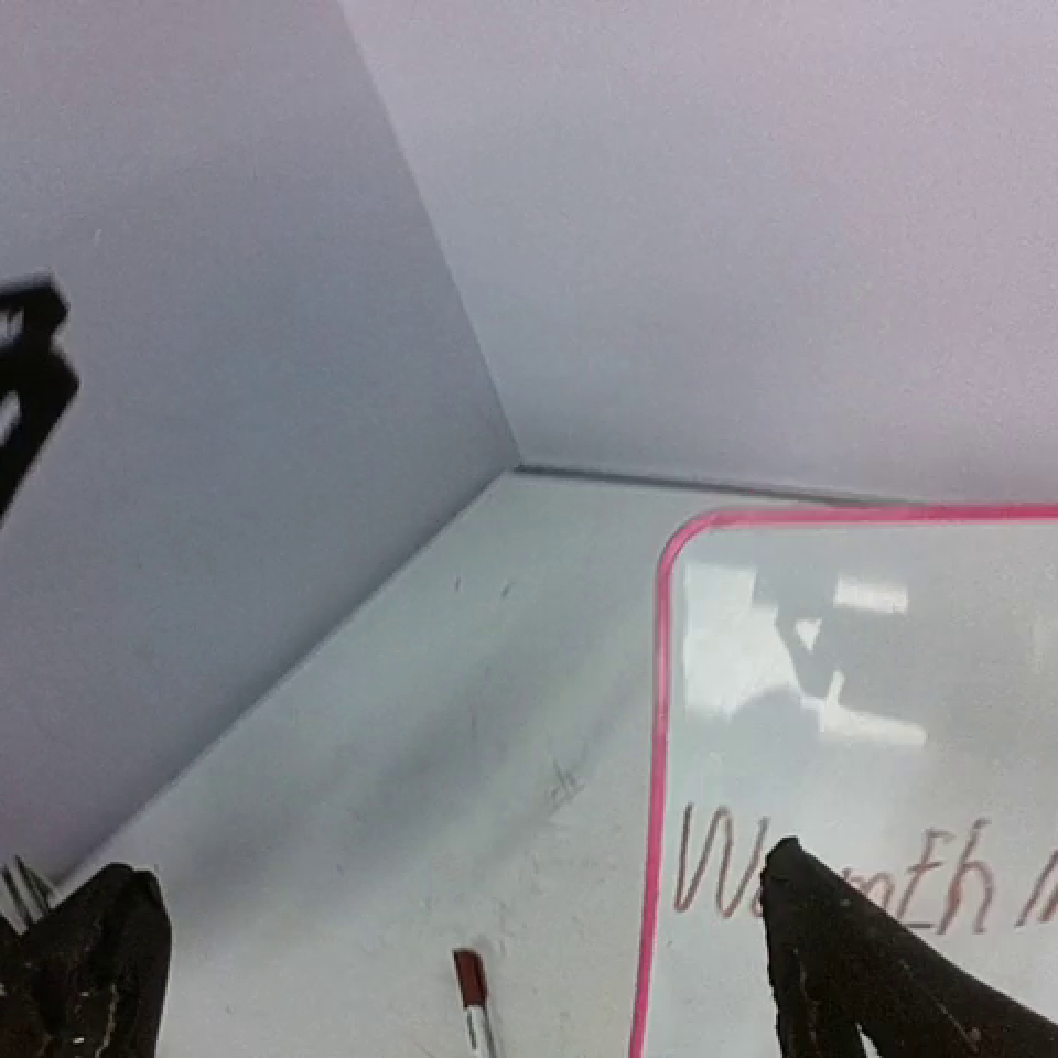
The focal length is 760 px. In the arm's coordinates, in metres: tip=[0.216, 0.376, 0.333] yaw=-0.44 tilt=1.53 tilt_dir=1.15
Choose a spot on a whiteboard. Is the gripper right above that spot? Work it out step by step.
Whiteboard: at (924, 695)
Going straight down, the gripper lands: below the image
Offset right in the image ≈ 0.127 m
Offset up in the image ≈ 0.115 m
Image right, in the arm's axes = (cos(yaw), sin(yaw)) = (cos(-0.44), sin(-0.44)) = (0.905, -0.426)
Image up, in the arm's axes = (-sin(yaw), cos(yaw)) = (0.426, 0.905)
Move = offset right * image right + offset up * image up = 0.127 * (0.905, -0.426) + 0.115 * (0.426, 0.905) = (0.164, 0.050) m
New position = tip + move = (0.216, 0.376) + (0.164, 0.050) = (0.380, 0.426) m
Length of the move = sqrt(0.164^2 + 0.050^2) = 0.171 m
Lined up (within 0.02 m)? 0.171 >= 0.02, so no
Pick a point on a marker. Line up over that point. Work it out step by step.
Marker: at (468, 964)
Going straight down, the gripper lands: below the image
Offset right in the image ≈ -0.120 m
Offset up in the image ≈ 0.184 m
Image right, in the arm's axes = (cos(yaw), sin(yaw)) = (cos(-0.44), sin(-0.44)) = (0.905, -0.426)
Image up, in the arm's axes = (-sin(yaw), cos(yaw)) = (0.426, 0.905)
Move = offset right * image right + offset up * image up = -0.120 * (0.905, -0.426) + 0.184 * (0.426, 0.905) = (-0.030, 0.218) m
New position = tip + move = (0.216, 0.376) + (-0.030, 0.218) = (0.186, 0.594) m
Length of the move = sqrt((-0.030)^2 + 0.218^2) = 0.220 m
Lined up already (within 0.02 m)? 0.220 >= 0.02, so no
